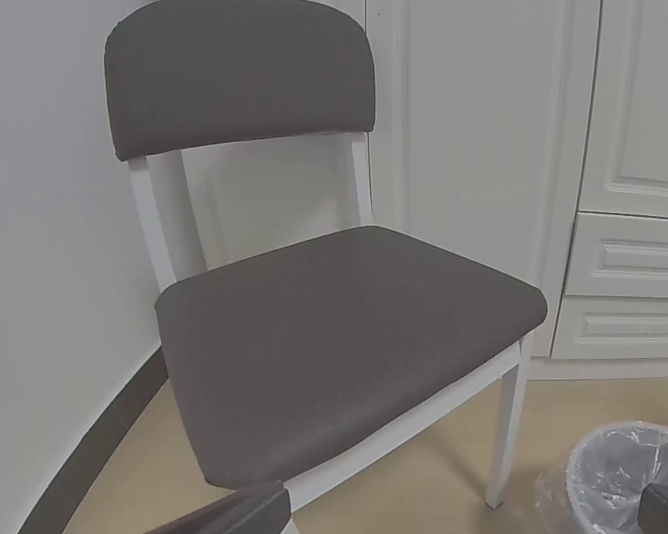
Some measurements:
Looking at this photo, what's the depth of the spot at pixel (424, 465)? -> From where the picture was taken, the spot at pixel (424, 465) is about 685 mm away.
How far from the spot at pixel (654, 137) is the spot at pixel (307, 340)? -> The Euclidean distance from the spot at pixel (307, 340) to the spot at pixel (654, 137) measures 696 mm.
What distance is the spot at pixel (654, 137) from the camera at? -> The camera is separated from the spot at pixel (654, 137) by 533 mm.
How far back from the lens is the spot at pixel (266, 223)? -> The distance between the lens and the spot at pixel (266, 223) is 825 mm.
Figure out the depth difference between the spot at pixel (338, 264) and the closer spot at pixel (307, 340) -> Behind the spot at pixel (307, 340), at a greater camera distance, sits the spot at pixel (338, 264), by 151 mm.
